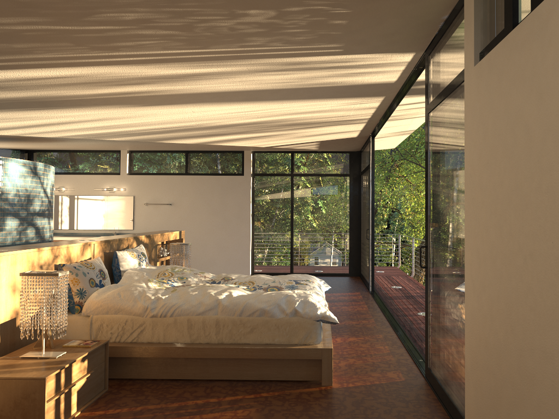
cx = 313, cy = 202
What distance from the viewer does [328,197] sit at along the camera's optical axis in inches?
378

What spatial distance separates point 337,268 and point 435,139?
6.44 meters

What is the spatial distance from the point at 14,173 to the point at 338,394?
3.55 metres

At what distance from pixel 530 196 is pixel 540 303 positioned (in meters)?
0.39

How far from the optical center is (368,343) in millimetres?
4602

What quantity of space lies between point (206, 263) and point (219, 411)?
6.67 m

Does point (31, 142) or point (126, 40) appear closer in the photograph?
point (126, 40)

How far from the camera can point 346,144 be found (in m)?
8.41

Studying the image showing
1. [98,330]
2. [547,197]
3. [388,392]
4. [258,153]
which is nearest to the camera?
[547,197]

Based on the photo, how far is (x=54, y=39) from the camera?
251 centimetres

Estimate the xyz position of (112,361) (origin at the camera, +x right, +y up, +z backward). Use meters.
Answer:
(-1.48, -1.18, -3.56)

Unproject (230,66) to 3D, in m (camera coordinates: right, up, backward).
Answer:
(-0.58, 0.95, -3.35)

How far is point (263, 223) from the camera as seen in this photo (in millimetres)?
9604

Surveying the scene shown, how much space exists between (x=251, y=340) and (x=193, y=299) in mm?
548

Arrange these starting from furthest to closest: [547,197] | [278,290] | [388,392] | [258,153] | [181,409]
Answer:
1. [258,153]
2. [278,290]
3. [388,392]
4. [181,409]
5. [547,197]

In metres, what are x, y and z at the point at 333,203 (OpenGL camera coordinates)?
(0.40, -0.03, -9.59)

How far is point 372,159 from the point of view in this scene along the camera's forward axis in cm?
779

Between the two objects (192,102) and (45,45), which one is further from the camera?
(192,102)

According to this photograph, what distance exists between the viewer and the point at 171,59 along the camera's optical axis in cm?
305

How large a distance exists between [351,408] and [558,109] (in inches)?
89.0

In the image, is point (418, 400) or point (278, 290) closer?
point (418, 400)

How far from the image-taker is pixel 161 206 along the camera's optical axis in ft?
31.3

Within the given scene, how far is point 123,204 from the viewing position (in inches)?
375
